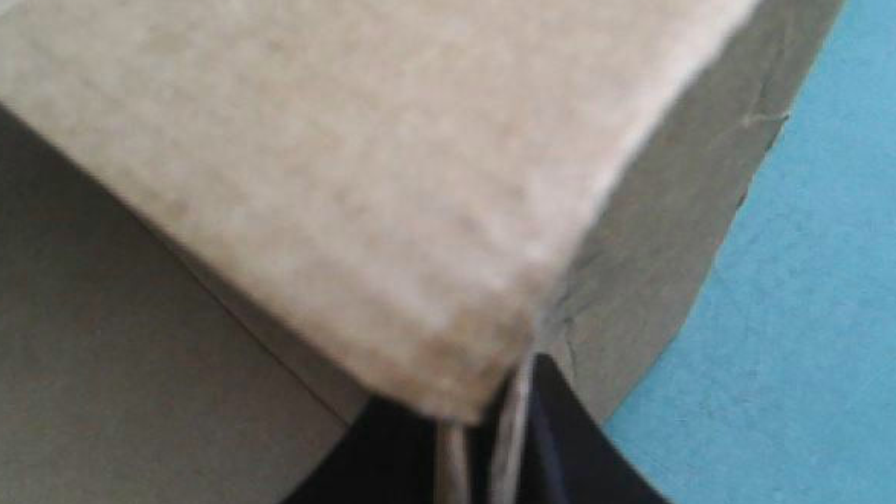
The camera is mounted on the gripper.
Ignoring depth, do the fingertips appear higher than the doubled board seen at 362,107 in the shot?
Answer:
No.
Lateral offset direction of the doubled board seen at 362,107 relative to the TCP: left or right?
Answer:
Left.
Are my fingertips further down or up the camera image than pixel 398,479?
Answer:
Up.
